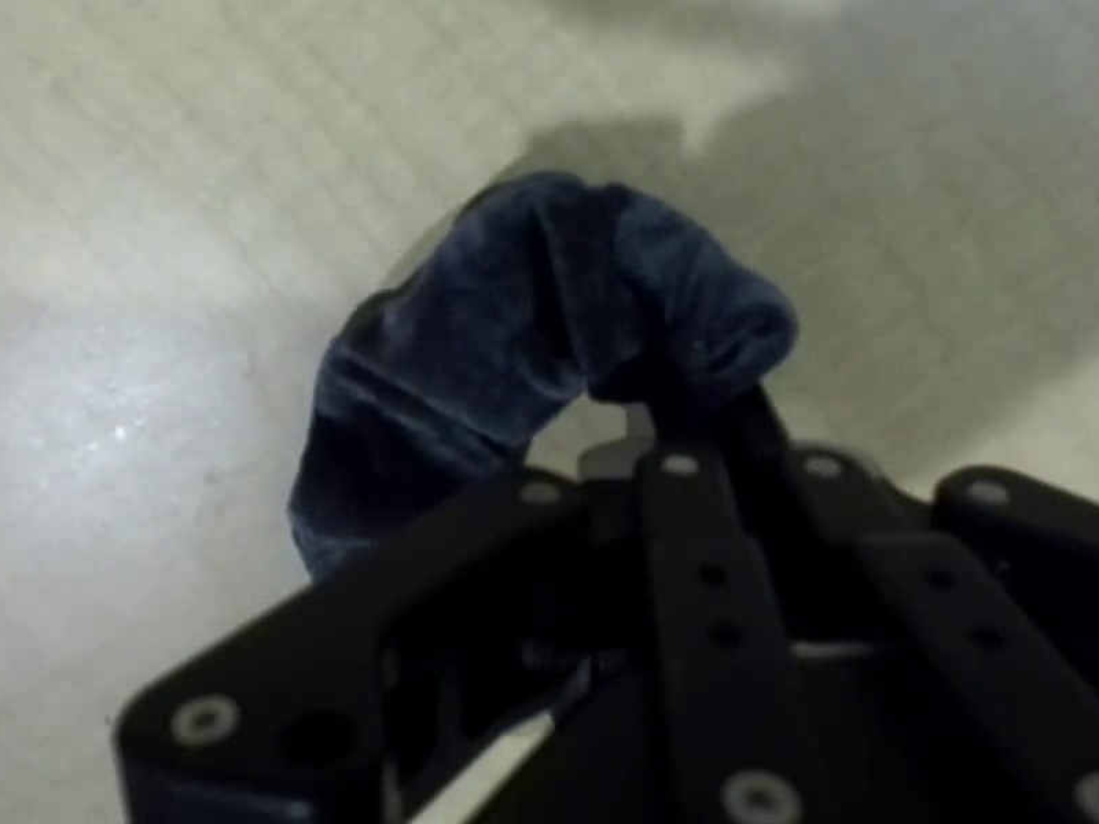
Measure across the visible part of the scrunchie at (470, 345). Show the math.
Physical size ≈ 6.9 cm
Edges: (310, 424), (721, 245)
Size in pixels = √((721 - 310)² + (424 - 245)²) = 448 px
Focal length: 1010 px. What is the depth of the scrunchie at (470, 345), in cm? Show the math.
Depth = focal length · physical size / size in pixels = 1010 · 6.9 / 448 = 15.6 cm
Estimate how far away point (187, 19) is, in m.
0.160
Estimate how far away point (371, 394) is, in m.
0.154
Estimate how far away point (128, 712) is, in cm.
8.5
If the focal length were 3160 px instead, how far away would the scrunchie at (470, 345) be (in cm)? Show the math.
Depth = focal length · physical size / size in pixels = 3160 · 6.9 / 448 = 48.7 cm
